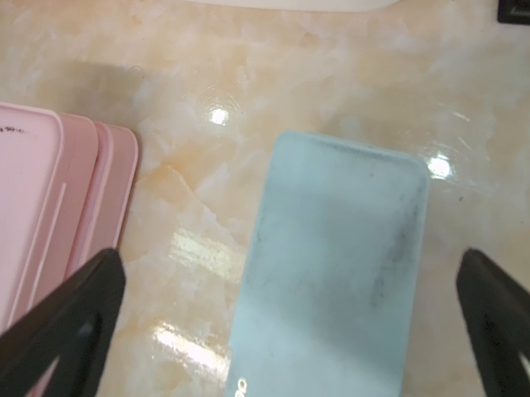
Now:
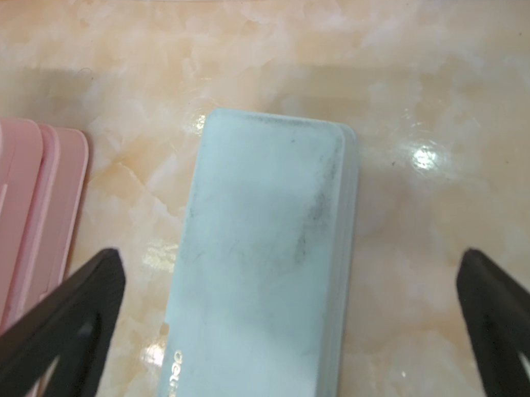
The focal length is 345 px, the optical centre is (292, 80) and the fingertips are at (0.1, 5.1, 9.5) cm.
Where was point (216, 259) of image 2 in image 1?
[285, 289]
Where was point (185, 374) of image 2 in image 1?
out of view
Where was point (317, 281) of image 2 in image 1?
[397, 327]
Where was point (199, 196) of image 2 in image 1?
[267, 221]
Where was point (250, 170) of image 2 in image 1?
[323, 200]
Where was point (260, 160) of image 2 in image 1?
[333, 191]
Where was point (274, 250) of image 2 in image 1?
[348, 287]
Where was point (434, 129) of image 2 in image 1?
[507, 167]
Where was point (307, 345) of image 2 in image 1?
[387, 384]
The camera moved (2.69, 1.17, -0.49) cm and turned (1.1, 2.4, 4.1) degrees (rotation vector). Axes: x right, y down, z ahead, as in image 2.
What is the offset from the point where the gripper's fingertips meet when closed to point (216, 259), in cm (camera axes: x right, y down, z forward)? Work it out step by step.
Same point in image 1: (285, 289)
Lens distortion: small
Corrected for the turn = (285, 289) rotated by (-1.1, -2.4, -4.1) degrees = (286, 299)
Parallax in x = 286 - 216 = 70 px
Pixels from centre = 286 - 292 = -6 px
Depth = (focal length × move right - pixels from centre × move ahead) / parallax = (345 × 2.69 - (-6) × (-0.49)) / 70 = (928.05 - 2.94) / 70 = 925.11 / 70 = 13.2 cm
Right of the camera ≈ -2.9 cm
Down from the camera ≈ 6.4 cm
Offset = (right, down, depth) - fingertips = (-2.9, 6.4, 13.2) - (0.1, 5.1, 9.5) = (-3.0, 1.3, 3.7) cm
Between the fingers? no
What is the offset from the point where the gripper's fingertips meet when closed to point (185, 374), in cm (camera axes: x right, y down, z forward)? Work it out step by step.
Same point in image 1: out of view, so can't triangulate
Depth ≈ 12.7 cm
Right of the camera ≈ -3.9 cm
Down from the camera ≈ 10.1 cm
Offset = (right, down, depth) - fingertips = (-3.9, 10.1, 12.7) - (0.1, 5.1, 9.5) = (-4.0, 5.0, 3.2) cm
Between the fingers? no
